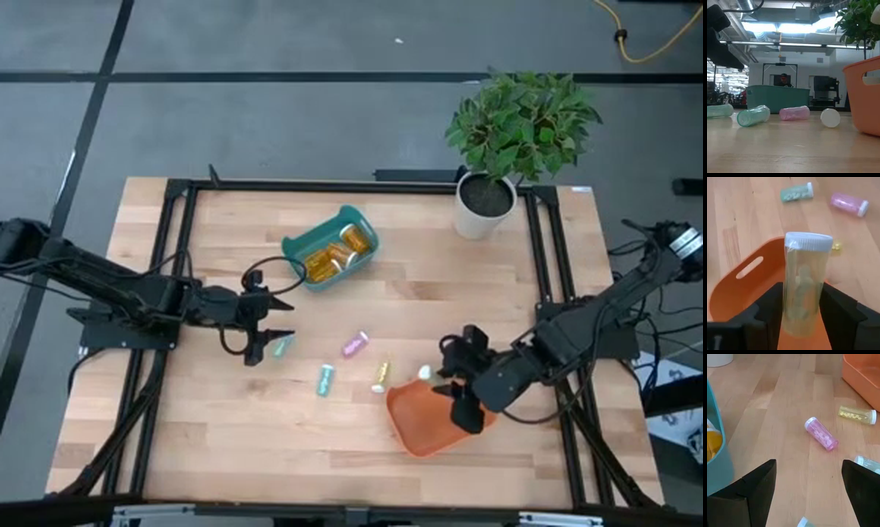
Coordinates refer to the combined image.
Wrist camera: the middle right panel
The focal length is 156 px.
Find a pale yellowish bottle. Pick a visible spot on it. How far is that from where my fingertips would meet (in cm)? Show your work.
Where the fingertips would meet: at (801, 289), depth ≈ 10.9 cm
Pale yellowish bottle: at (802, 281), depth ≈ 9.2 cm
Forward = object depth - fingertip depth = 9.2 - 10.9 = -1.7 cm
Right of the fingertips ≈ -0.1 cm
Down from the fingertips ≈ -0.8 cm
Straight-line distance = √(forward² + right² + down²) = √((-1.7)² + (-0.1)² + (-0.8)²) = 1.9 cm
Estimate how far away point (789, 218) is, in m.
0.294
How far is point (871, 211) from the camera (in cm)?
26.4
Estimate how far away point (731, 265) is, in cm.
29.2
